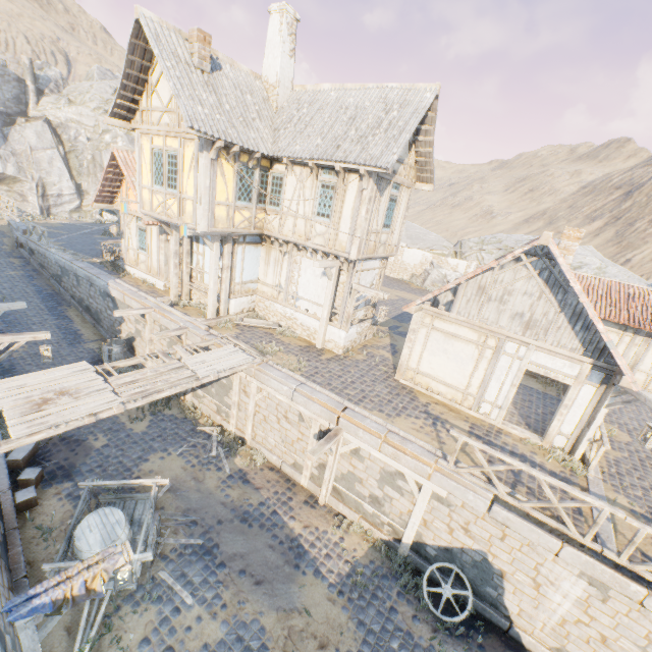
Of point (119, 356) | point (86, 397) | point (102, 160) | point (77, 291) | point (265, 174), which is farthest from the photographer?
point (102, 160)

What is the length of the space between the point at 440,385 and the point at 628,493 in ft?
18.0

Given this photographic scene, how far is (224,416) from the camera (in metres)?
13.1

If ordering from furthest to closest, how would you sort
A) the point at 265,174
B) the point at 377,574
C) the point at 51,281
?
the point at 51,281 → the point at 265,174 → the point at 377,574

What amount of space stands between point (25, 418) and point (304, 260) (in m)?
9.99

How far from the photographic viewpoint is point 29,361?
574 inches

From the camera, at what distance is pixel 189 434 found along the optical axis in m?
12.4

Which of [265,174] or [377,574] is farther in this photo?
[265,174]

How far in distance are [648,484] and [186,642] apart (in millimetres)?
12598

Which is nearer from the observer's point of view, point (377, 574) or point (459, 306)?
point (377, 574)

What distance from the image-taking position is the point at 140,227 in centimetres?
1708

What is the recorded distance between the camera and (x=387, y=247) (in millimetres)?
13867

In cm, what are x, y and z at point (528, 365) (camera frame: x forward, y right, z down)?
(984, 611, 118)

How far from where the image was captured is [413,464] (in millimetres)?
8570

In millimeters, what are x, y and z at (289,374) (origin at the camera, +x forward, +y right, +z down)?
(11344, -1258, 1684)

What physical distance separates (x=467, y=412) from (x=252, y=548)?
7856 mm

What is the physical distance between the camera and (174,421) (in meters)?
12.9

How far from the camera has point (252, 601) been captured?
7809 mm

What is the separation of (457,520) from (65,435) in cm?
1283

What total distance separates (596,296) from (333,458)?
627 inches

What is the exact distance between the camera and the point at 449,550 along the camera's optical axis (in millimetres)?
8633

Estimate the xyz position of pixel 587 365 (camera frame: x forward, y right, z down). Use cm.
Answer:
(901, 722, 108)

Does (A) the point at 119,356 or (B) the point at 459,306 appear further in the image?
(A) the point at 119,356
